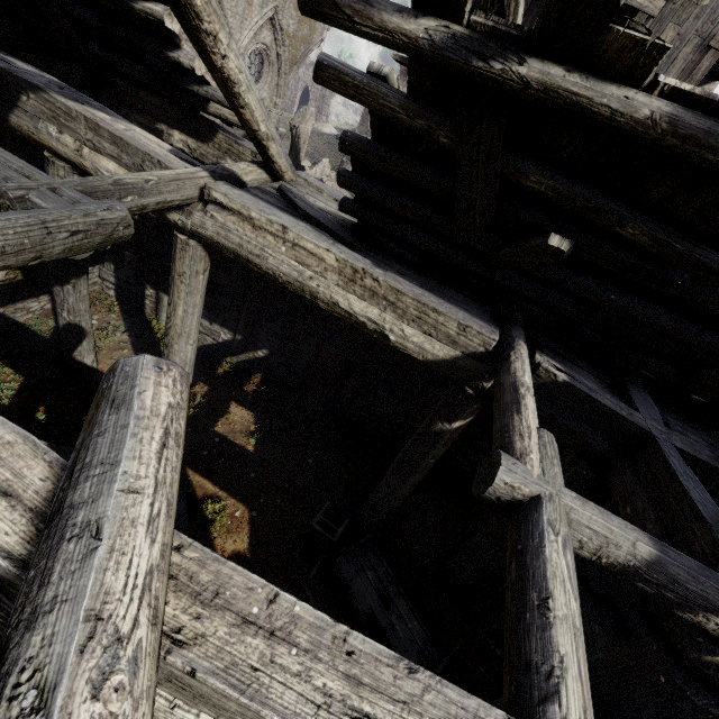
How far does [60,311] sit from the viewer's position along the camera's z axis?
705cm

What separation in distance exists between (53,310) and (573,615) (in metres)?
12.0

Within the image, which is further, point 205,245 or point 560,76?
point 205,245

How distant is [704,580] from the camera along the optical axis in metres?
2.63

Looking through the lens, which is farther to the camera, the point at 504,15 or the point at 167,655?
the point at 504,15

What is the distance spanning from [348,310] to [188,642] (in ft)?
12.9

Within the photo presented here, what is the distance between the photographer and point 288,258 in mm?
4898

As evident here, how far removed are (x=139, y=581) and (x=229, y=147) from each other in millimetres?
7710

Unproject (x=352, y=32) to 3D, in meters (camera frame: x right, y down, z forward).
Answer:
(-0.05, -2.35, 2.58)

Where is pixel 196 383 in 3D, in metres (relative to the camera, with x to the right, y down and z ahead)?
(-4.16, 0.61, 9.15)

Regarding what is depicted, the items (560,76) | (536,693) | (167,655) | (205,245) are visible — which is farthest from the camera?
(205,245)

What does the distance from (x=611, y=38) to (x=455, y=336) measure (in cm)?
307

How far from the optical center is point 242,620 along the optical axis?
150 centimetres

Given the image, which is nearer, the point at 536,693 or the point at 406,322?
the point at 536,693

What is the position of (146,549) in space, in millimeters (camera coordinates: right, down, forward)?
(-748, 669, 1264)

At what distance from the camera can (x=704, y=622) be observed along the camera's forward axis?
8.75 ft

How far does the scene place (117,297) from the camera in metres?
10.4

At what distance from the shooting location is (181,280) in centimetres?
566

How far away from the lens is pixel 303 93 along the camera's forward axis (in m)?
47.8

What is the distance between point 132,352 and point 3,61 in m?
5.85

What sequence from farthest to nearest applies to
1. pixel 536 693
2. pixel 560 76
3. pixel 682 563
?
pixel 682 563, pixel 560 76, pixel 536 693

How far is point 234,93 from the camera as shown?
4.35 m

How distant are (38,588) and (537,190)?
391 centimetres
